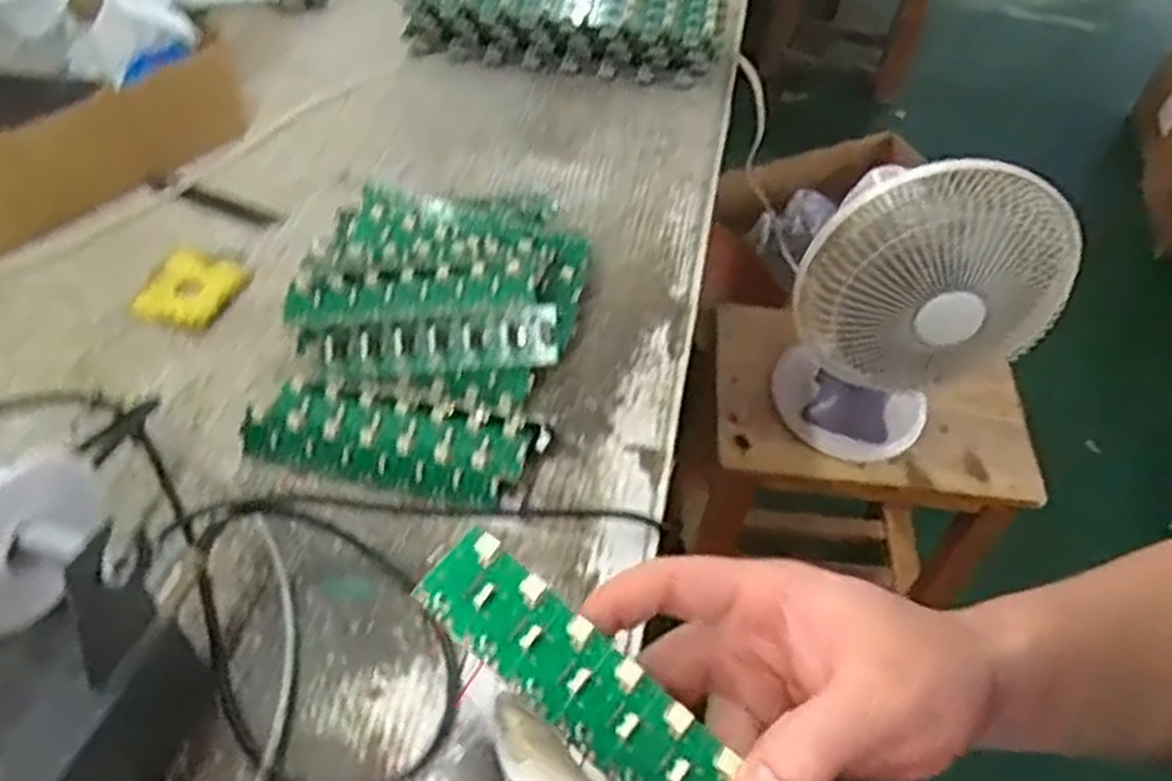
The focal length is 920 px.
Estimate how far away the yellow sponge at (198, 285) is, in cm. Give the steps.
Opposite edges: (130, 308), (250, 273)
True size ≈ 7.6 cm
Size in the image = √((250 − 130)² + (308 − 273)²) = 125 px
Depth = focal length × true size ÷ size in the image = 920 × 7.6 ÷ 125 = 55.9 cm
